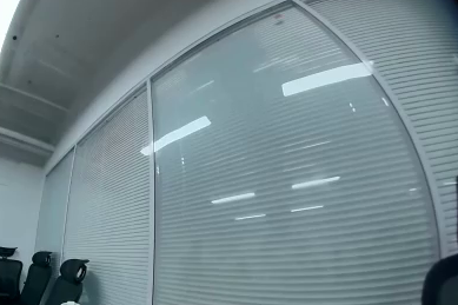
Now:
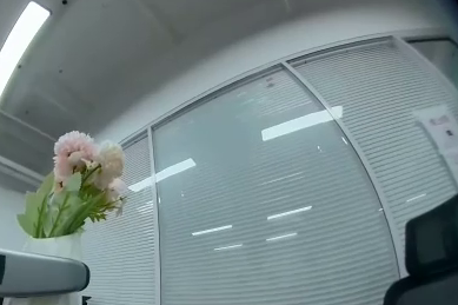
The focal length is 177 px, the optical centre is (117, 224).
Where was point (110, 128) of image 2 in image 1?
[110, 86]
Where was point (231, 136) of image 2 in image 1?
[235, 77]
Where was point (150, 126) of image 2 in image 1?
[149, 78]
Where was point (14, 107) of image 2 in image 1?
[15, 79]
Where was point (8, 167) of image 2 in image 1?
[15, 140]
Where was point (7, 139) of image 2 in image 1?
[12, 112]
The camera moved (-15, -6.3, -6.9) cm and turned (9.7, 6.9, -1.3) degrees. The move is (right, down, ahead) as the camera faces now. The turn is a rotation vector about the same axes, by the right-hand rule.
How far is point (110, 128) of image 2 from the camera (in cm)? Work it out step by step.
In image 1: (110, 86)
Lens distortion: too large to triangulate
Estimated depth ≈ 172.1 cm
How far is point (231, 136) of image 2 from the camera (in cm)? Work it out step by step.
In image 1: (235, 77)
Lens distortion: too large to triangulate
Estimated depth ≈ 82.2 cm
